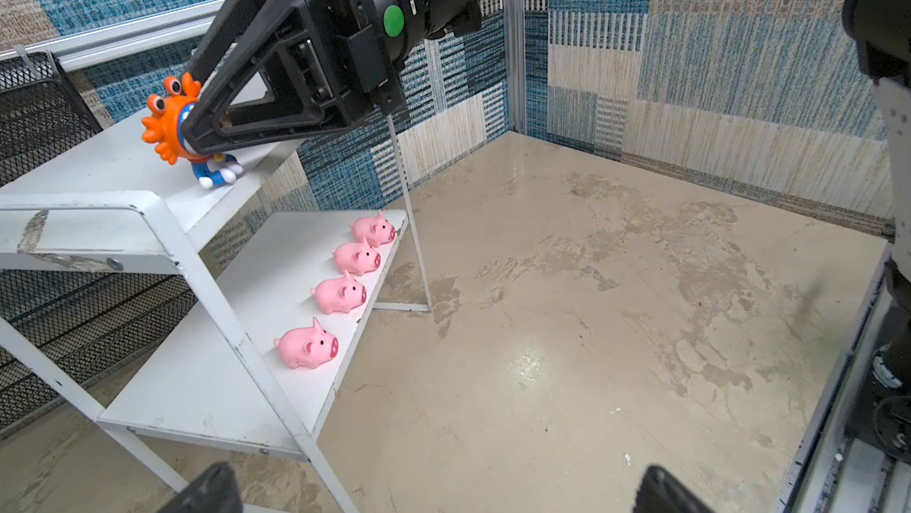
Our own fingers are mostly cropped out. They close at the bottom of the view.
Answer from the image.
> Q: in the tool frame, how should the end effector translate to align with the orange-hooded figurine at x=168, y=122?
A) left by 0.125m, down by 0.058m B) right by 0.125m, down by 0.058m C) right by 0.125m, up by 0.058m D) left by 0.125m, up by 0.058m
D
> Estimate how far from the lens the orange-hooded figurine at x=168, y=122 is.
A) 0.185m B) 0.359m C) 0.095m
A
